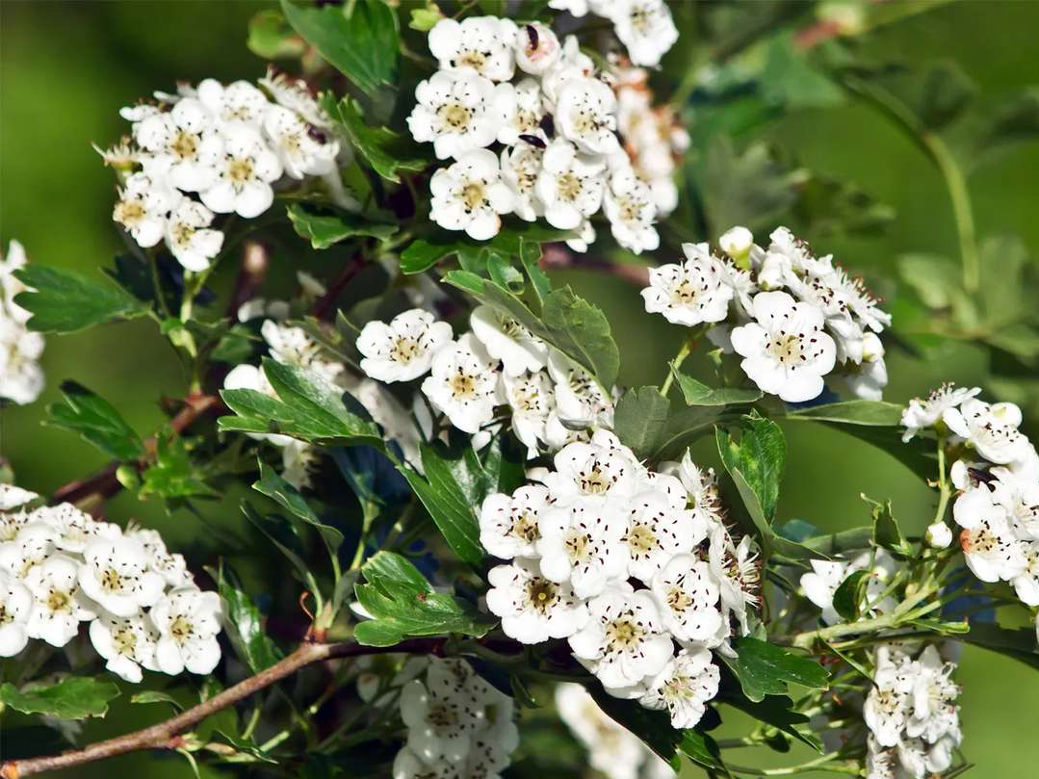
(1) Distance of the cluster of white blossoms @ (623, 571) from the lens? A rough figure will do.
Solution: 10 inches.
(2) How far from the camera would you say the spot at pixel (173, 140) is? A rough figure will do.
Solution: 12 inches.
(3) Which object lies further away from the lens, the spot at pixel (714, 91) or the white flower @ (786, 348)?
Solution: The spot at pixel (714, 91).
(4) What distance is the spot at pixel (657, 567) from the camera at? A rough figure will do.
Solution: 10 inches.
